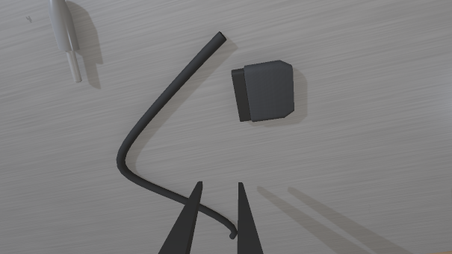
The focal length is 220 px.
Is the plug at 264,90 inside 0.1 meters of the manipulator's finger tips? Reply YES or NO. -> YES.
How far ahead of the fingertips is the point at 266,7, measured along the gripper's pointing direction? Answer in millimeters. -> 28 millimeters.
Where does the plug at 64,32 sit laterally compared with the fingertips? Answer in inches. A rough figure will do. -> 3 inches left.
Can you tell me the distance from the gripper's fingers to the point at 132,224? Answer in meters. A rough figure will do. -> 0.12 meters.
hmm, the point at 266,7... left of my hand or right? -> Right.
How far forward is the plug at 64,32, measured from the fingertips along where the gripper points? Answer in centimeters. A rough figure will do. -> 2 centimeters.
